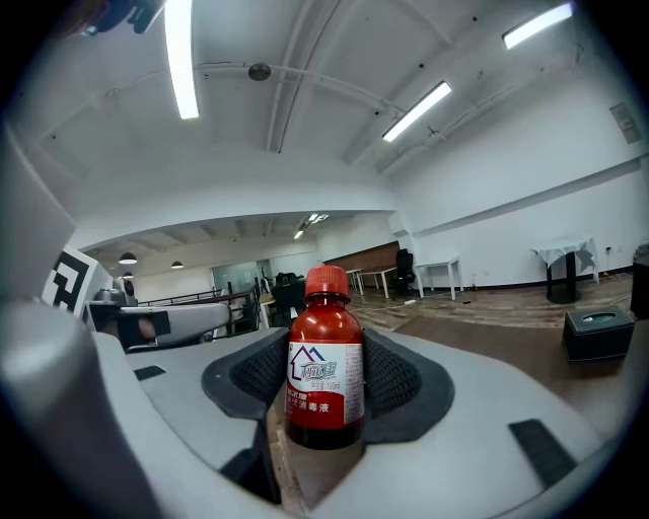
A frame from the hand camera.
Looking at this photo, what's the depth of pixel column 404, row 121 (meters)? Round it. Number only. 1.6
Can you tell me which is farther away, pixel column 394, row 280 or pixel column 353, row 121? pixel column 394, row 280
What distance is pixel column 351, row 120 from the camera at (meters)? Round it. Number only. 2.2
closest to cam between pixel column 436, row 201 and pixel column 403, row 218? pixel column 436, row 201
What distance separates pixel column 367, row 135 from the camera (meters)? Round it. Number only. 2.5
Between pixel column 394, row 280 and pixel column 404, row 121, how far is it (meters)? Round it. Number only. 3.4
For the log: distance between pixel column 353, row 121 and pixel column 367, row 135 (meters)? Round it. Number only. 0.4
